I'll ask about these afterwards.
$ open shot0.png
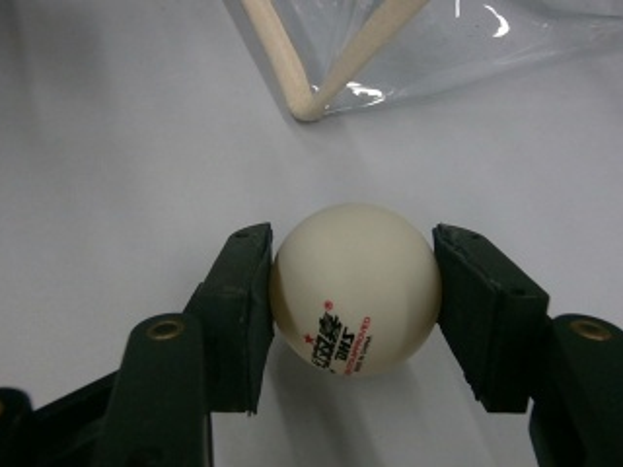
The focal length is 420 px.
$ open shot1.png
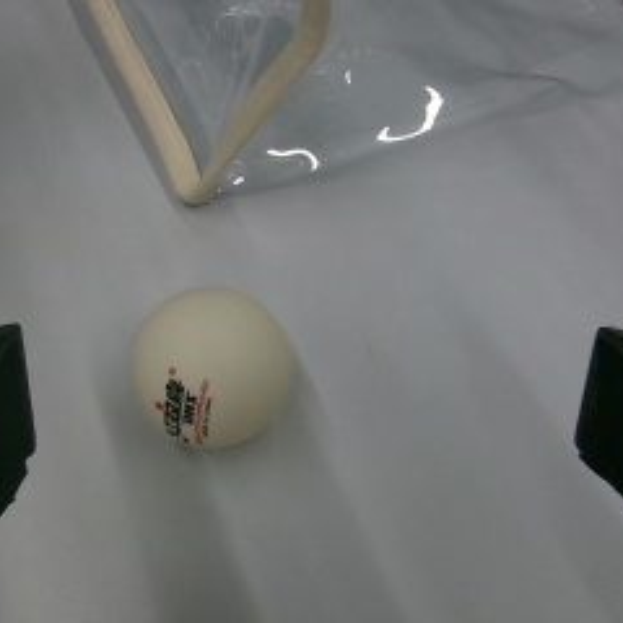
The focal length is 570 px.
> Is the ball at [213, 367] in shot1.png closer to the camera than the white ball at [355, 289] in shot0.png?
no
